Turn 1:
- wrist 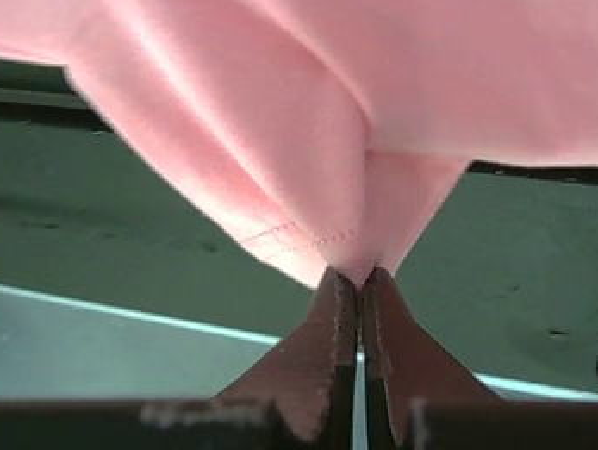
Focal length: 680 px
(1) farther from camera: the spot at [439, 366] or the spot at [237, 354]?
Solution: the spot at [237, 354]
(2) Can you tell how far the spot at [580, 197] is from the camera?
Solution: ~22.0 cm
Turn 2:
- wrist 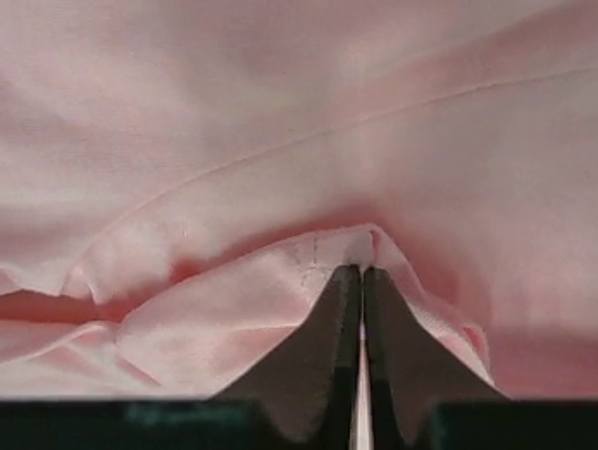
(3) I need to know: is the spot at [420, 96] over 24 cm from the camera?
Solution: no
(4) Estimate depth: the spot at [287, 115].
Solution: ~14.5 cm
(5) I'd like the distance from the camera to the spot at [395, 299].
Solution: ~12.0 cm
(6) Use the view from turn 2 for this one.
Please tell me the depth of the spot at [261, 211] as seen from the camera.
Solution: ~16.1 cm
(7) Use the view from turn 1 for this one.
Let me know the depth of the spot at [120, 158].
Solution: ~28.7 cm
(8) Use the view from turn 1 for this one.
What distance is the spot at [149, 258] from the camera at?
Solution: ~32.9 cm
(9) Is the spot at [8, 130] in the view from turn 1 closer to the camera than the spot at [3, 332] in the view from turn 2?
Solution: no
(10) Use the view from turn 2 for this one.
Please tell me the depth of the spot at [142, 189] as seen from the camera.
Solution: ~16.2 cm
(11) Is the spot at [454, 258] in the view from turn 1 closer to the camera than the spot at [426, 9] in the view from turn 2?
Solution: no
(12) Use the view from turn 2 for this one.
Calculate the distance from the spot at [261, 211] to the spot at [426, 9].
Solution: ~6.2 cm
